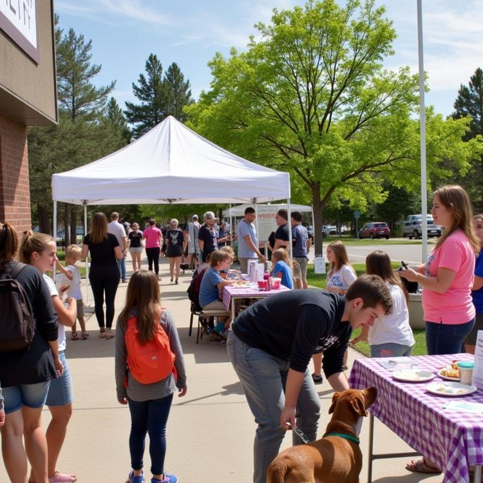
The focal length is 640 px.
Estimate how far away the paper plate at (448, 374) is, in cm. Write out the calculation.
Endpoints: (437, 374), (459, 374)
Actual span ≈ 13.0 cm
Span in the image = 459 − 437 = 22 px
Distance from the camera = focal length × actual span ÷ span in the image = 640 × 13.0 ÷ 22 = 378.2 cm
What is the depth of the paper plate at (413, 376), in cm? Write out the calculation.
Endpoints: (392, 376), (435, 376)
Actual span ≈ 25.9 cm
Span in the image = 435 − 392 = 43 px
Distance from the camera = focal length × actual span ÷ span in the image = 640 × 25.9 ÷ 43 = 385.5 cm
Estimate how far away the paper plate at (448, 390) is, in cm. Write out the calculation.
Endpoints: (426, 388), (477, 390)
Actual span ≈ 28.0 cm
Span in the image = √((477 − 426)² + (390 − 388)²) = 51 px
Distance from the camera = focal length × actual span ÷ span in the image = 640 × 28.0 ÷ 51 = 351.4 cm
